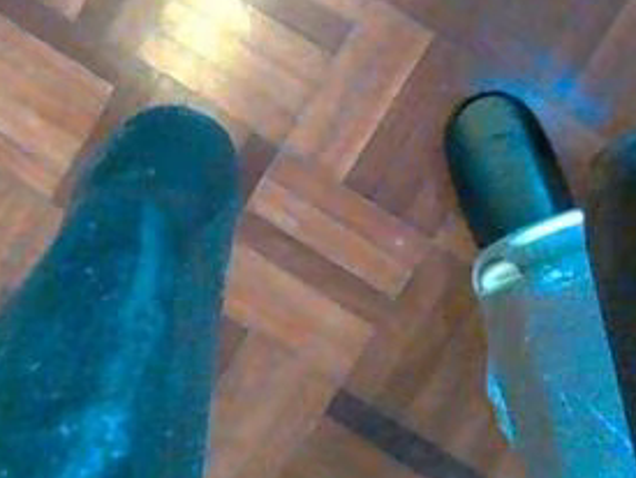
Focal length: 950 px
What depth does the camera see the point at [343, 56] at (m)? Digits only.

0.667

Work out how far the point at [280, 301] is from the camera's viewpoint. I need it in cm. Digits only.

70.9

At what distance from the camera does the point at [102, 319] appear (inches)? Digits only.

2.5

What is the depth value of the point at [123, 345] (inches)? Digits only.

2.5

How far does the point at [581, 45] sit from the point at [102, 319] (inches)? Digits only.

25.0

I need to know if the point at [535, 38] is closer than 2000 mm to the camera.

Yes

